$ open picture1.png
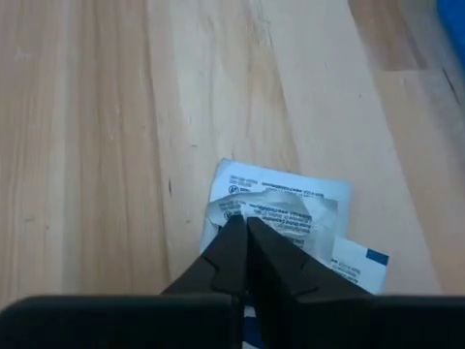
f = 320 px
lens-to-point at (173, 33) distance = 0.106 meters
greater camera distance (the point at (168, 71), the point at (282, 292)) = The point at (168, 71)
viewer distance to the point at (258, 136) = 0.102 meters
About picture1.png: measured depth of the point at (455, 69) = 0.124 meters
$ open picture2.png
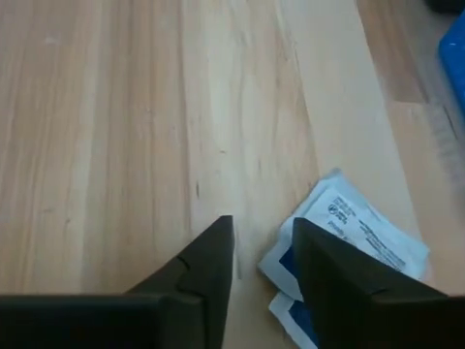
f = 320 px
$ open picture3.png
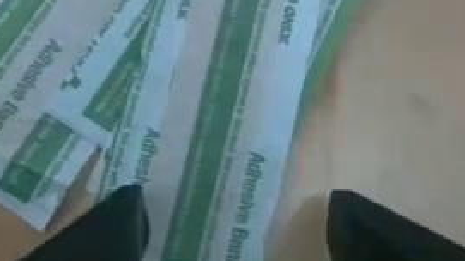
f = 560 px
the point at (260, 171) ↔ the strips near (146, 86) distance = 0.029 meters
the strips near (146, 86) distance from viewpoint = 0.114 meters
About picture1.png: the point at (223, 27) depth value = 0.109 meters
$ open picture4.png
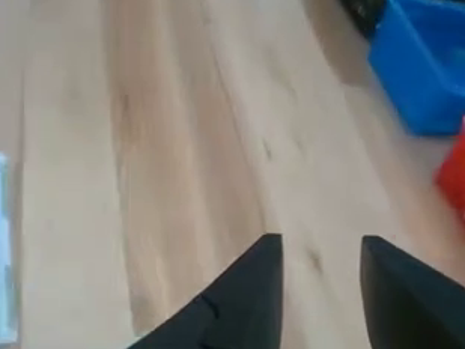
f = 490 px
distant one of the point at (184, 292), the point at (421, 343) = The point at (184, 292)
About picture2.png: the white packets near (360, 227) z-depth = 0.100 meters
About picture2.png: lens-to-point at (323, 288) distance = 0.079 meters
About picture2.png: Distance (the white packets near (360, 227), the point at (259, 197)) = 0.034 meters
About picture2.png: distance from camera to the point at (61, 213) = 0.081 meters
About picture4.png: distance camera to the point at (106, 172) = 0.262 meters
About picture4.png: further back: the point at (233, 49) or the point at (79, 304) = The point at (233, 49)
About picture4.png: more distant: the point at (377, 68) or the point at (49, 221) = The point at (377, 68)
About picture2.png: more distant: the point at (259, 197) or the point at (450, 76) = The point at (450, 76)
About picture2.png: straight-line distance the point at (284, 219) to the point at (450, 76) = 0.111 meters
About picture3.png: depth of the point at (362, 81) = 0.124 meters
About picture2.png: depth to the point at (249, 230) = 0.092 meters
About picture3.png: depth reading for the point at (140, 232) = 0.100 meters
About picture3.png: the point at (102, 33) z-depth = 0.116 meters
